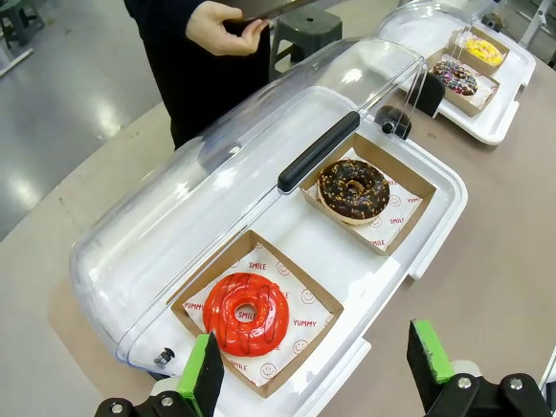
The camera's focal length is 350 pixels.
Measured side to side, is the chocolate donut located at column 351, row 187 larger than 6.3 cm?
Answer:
Yes.
